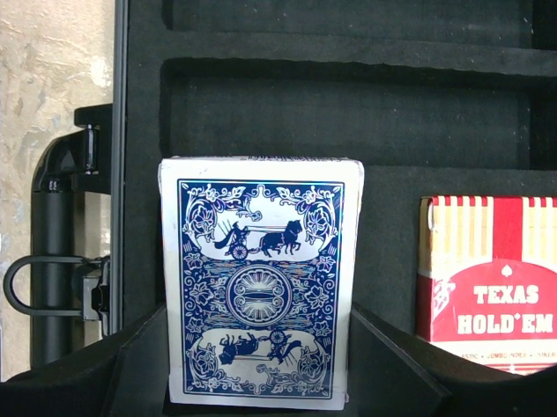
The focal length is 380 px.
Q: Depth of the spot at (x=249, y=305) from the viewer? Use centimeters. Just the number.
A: 12.8
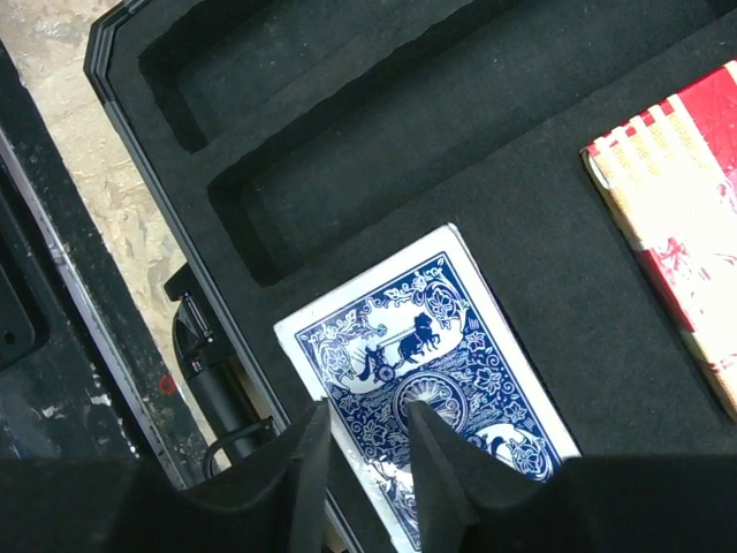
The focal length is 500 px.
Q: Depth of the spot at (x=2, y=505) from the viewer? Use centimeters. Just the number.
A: 3.1
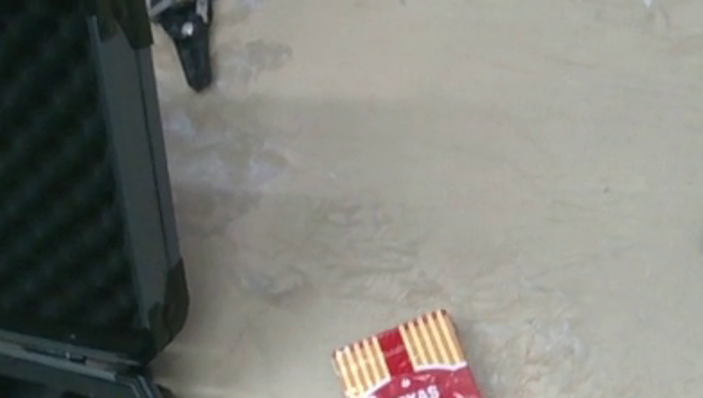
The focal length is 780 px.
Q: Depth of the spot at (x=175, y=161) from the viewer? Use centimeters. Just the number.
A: 52.3
